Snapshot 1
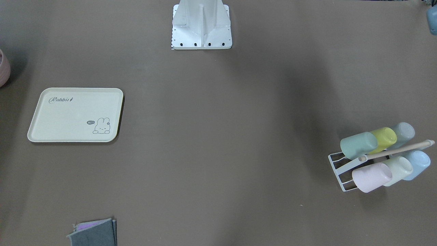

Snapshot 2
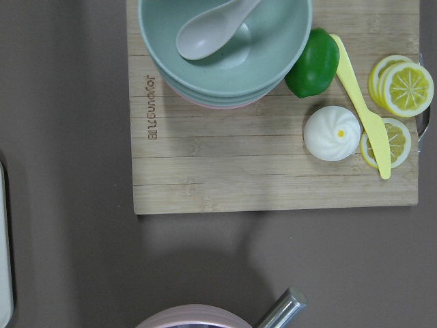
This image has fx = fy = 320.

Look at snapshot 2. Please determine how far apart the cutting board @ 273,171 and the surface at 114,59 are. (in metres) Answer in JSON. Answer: {"result_m": 0.221}
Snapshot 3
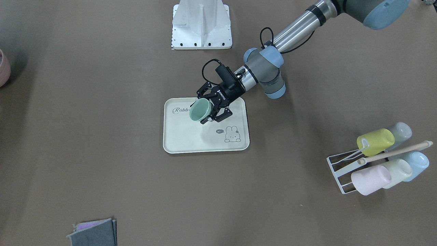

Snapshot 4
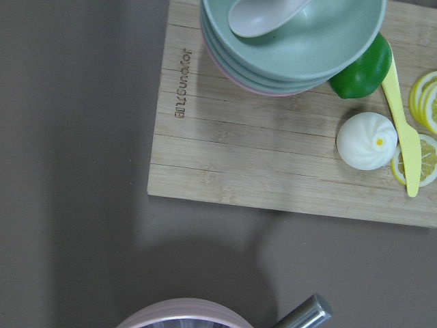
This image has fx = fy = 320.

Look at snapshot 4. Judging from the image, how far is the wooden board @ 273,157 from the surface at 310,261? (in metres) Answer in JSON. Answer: {"result_m": 0.131}
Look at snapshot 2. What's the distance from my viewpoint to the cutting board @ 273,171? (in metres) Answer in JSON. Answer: {"result_m": 0.359}
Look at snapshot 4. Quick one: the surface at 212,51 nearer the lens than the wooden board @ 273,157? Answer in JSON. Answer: {"result": true}
